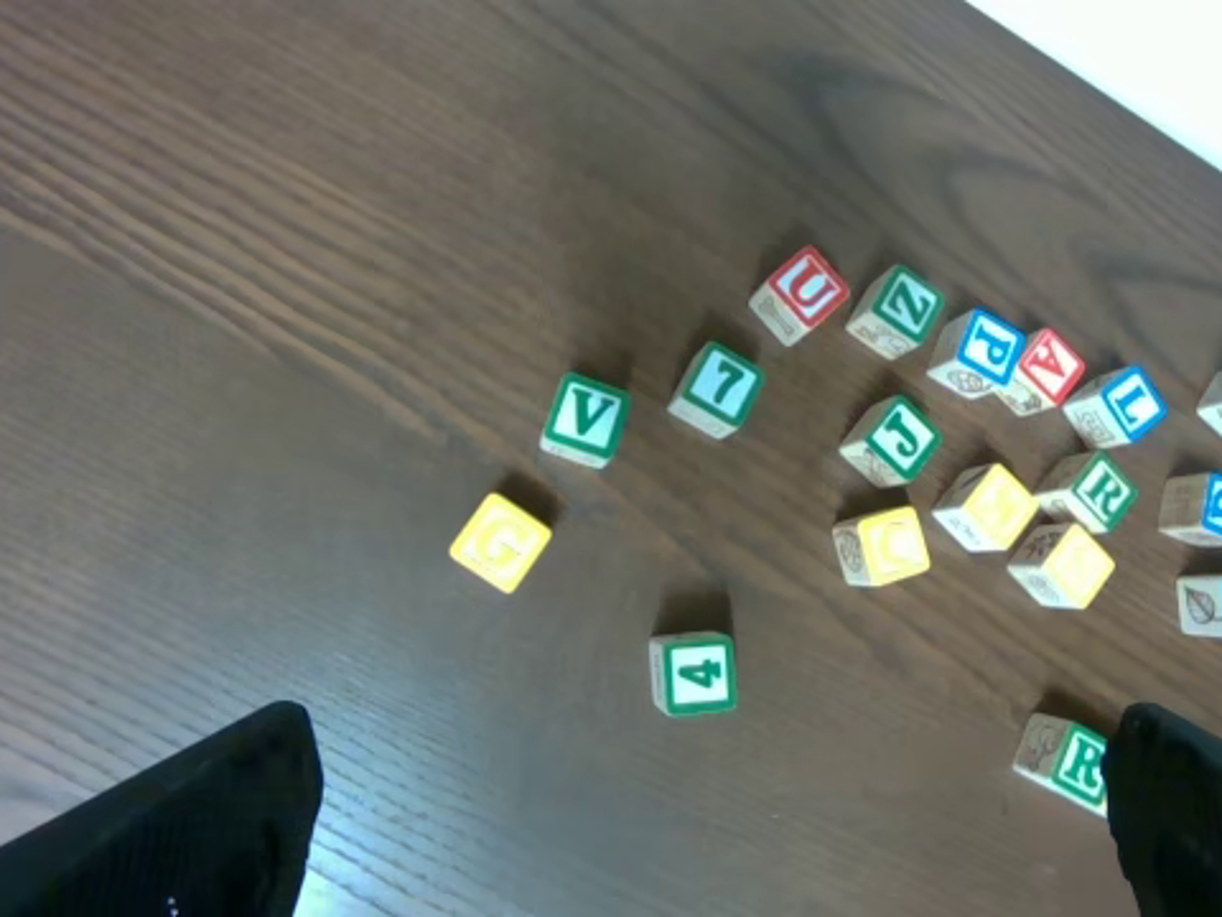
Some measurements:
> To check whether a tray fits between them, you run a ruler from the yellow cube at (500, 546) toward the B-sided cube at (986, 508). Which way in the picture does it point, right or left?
right
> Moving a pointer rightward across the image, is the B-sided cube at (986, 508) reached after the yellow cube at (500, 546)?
yes
